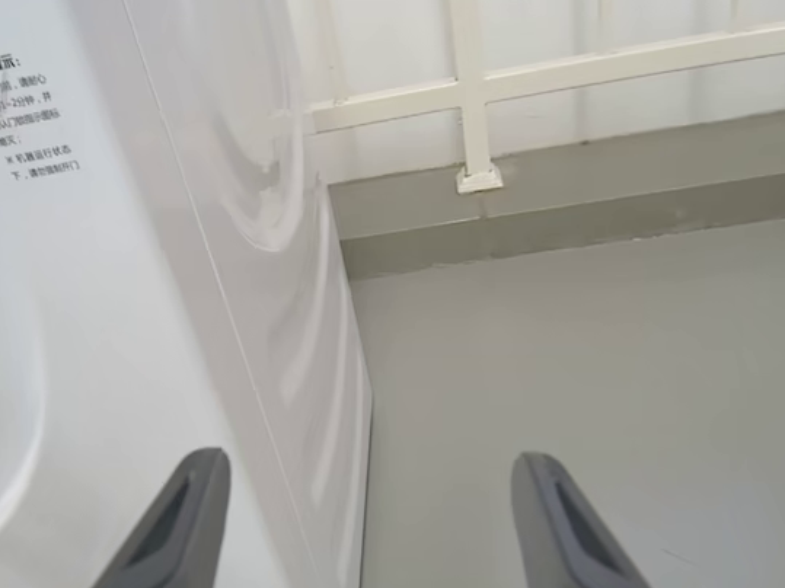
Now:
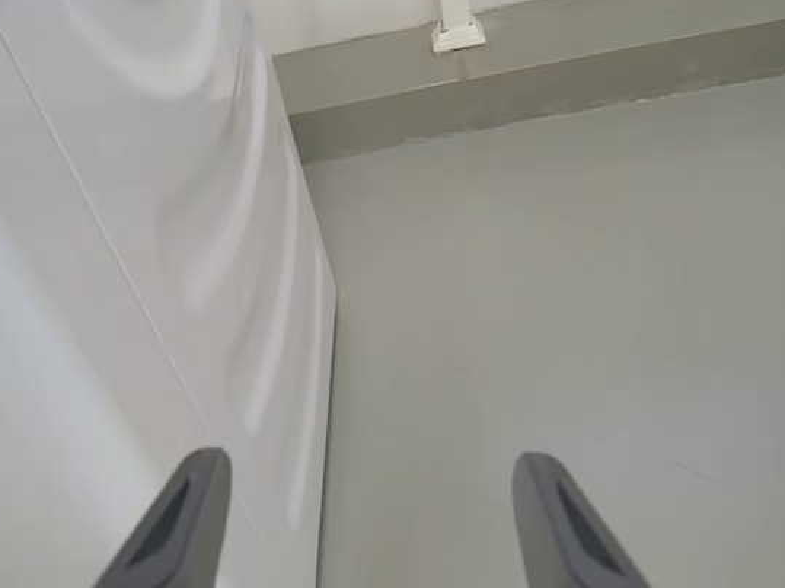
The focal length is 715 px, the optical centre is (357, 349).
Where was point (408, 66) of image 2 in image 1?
[437, 206]
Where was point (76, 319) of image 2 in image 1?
[228, 410]
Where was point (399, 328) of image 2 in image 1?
[428, 427]
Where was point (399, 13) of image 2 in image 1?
[427, 153]
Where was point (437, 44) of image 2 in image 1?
[461, 186]
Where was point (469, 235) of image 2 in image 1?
[489, 349]
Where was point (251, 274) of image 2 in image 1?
[319, 379]
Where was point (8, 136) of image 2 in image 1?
[201, 293]
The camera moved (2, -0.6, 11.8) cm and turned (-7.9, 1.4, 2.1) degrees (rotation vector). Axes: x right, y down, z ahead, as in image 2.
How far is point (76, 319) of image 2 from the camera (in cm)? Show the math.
Same point in image 1: (228, 410)
Lens distortion: small
Without the rotation = (228, 410) rotated by (7.9, -1.4, -2.1) degrees = (211, 316)
Parallax in x = 211 - 76 = 135 px
Pixels from centre = 211 - 357 = -146 px
Depth = (focal length · move right - pixels from centre · move ahead) / parallax = (715 · 2 - (-146) · 11.8) / 135 = (1430 - (-1722.8)) / 135 = 3152.8 / 135 = 23.4 cm
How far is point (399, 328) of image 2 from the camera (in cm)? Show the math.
Same point in image 1: (428, 427)
Lens distortion: small
Without the rotation = (428, 427) rotated by (7.9, -1.4, -2.1) degrees = (411, 326)
Parallax in x = 411 - 399 = 12 px
Pixels from centre = 411 - 357 = 54 px
Depth = (focal length · move right - pixels from centre · move ahead) / parallax = (715 · 2 - 54 · 11.8) / 12 = (1430 - 637.2) / 12 = 792.8 / 12 = 66.1 cm
